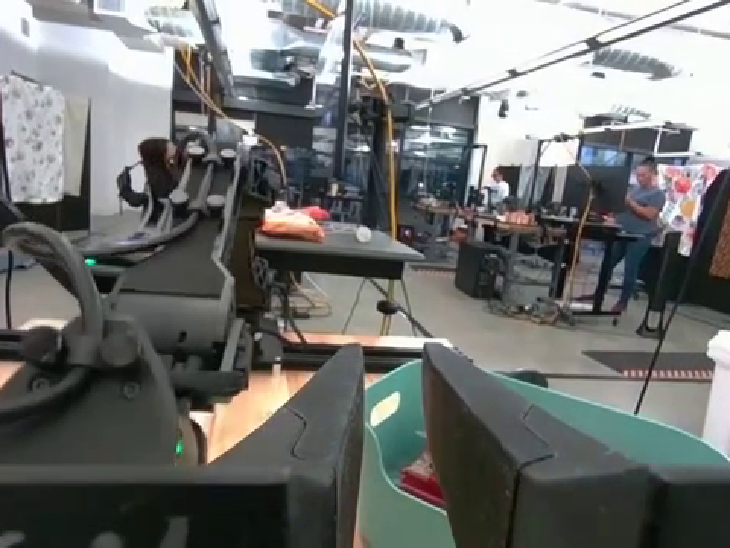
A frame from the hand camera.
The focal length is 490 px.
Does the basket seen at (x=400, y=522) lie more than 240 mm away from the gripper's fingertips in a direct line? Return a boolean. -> True
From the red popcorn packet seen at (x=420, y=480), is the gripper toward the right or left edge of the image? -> Left.
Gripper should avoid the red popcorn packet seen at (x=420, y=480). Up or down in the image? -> Up.
